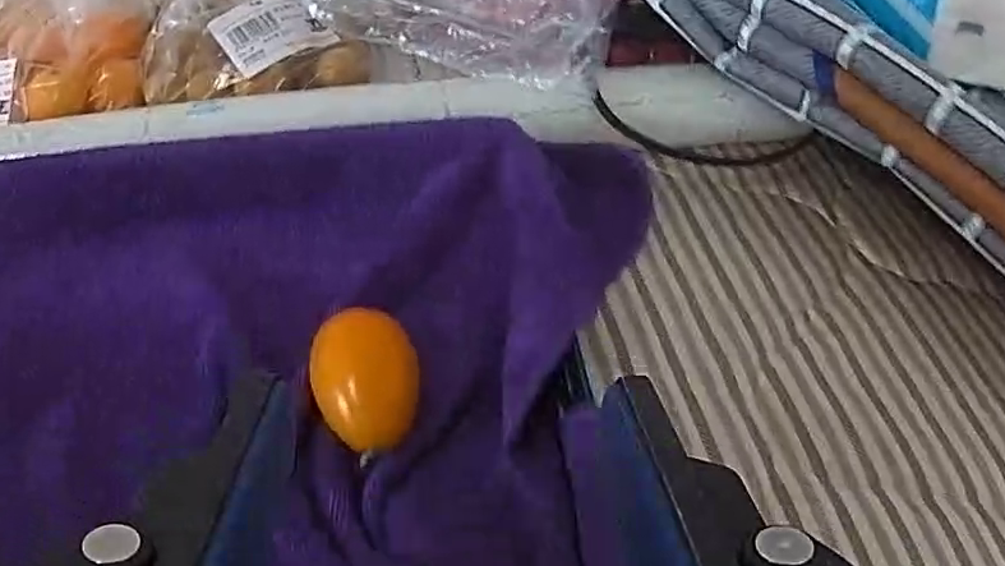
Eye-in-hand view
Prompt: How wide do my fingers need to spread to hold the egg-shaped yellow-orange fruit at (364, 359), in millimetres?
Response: I'd put it at 31 millimetres.

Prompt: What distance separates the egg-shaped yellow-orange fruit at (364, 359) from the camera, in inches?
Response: I'd say 8.4 inches.

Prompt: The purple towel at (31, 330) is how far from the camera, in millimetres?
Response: It's roughly 255 millimetres from the lens.

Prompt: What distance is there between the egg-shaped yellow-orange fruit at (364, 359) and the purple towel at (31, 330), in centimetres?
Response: Close to 13.5 centimetres.

